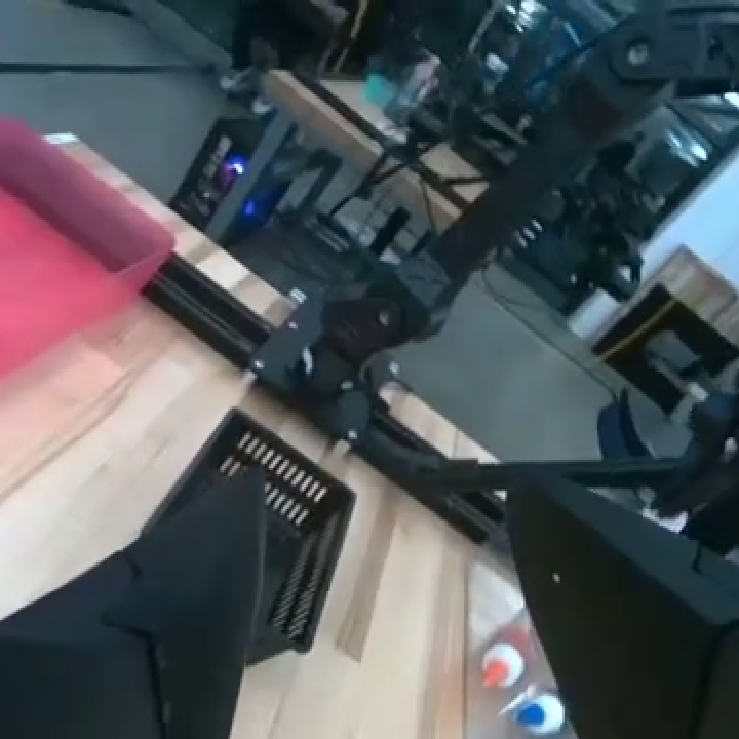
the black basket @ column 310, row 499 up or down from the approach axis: down
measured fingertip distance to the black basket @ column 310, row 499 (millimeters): 400
